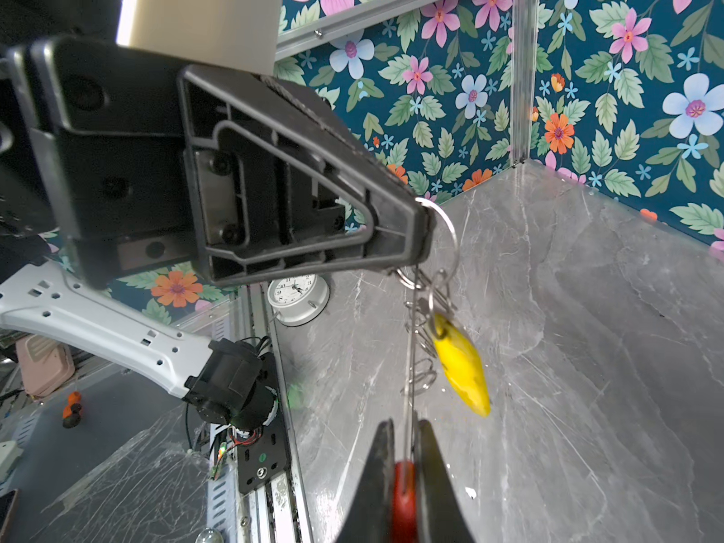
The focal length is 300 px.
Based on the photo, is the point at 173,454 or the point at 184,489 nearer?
the point at 184,489

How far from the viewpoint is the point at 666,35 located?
0.40m

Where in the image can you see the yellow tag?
(462, 367)

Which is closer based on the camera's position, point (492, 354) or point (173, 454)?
point (492, 354)

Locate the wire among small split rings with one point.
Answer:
(413,344)

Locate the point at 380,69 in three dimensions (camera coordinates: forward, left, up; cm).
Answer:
(59.2, -4.0, 37.5)

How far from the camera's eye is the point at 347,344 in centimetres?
55.1

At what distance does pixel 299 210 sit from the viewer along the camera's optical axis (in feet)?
0.40

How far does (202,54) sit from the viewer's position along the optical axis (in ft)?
0.36

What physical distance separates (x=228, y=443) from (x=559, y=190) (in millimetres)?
772

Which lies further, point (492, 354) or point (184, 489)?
point (184, 489)

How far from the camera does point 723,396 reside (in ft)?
1.03

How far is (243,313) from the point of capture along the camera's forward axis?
2.269 ft

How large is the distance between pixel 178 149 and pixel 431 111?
0.68m

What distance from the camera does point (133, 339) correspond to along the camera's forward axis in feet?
1.26

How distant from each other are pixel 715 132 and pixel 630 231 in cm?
17.6

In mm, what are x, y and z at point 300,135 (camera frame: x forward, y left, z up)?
(82, 15, 33)

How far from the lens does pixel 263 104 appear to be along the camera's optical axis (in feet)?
0.29

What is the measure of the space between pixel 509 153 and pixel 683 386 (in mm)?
642
